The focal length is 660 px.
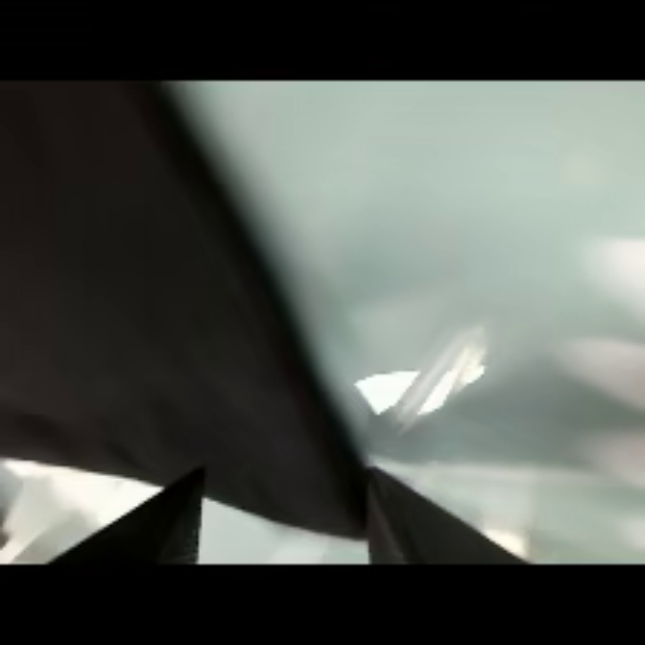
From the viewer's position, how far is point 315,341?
0.551ft

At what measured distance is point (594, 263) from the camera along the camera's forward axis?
11.1 centimetres

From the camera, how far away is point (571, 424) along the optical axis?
138 millimetres

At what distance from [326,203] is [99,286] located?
8.6 centimetres

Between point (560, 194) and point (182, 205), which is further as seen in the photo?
point (182, 205)

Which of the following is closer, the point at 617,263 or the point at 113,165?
the point at 617,263

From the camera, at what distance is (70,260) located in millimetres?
190

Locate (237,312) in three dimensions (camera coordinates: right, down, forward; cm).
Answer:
(-1.1, -1.2, 17.1)

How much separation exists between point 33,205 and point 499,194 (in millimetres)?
127

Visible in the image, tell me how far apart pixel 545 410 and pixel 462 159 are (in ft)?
0.19

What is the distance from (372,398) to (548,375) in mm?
49

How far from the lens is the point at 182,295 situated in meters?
0.18

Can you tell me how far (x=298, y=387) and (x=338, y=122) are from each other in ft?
0.27

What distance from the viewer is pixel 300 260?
15.2 centimetres

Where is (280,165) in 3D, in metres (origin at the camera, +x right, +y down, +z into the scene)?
(0.000, -0.040, 0.137)

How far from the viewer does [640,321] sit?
0.11 meters

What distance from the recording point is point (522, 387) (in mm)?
139

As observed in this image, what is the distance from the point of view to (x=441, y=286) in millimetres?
133

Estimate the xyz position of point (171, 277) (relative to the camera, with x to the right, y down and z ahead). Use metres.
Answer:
(-0.029, -0.021, 0.173)

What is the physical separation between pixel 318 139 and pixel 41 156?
0.259 feet
